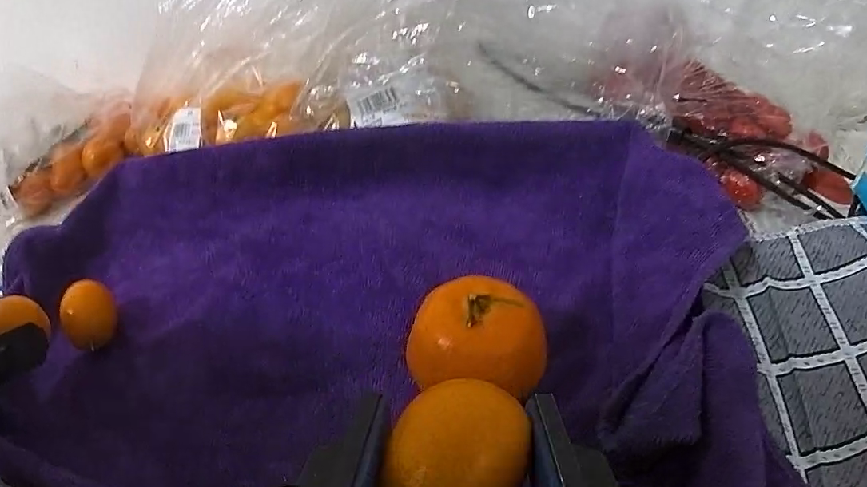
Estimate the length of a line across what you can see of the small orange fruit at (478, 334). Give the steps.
True span ~ 4.0 cm
Edge pixels: (412, 328), (546, 342)
Span in pixels = sqrt((546 - 412)**2 + (342 - 328)**2) = 135 px
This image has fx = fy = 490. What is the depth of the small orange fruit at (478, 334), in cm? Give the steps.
Depth = focal length * true span / span in pixels = 490 * 4.0 / 135 = 14.5 cm
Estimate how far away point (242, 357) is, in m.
0.18
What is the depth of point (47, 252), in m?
0.21
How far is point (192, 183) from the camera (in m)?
0.26
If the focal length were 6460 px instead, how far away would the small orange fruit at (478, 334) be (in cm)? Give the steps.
Depth = focal length * true span / span in pixels = 6460 * 4.0 / 135 = 191.4 cm
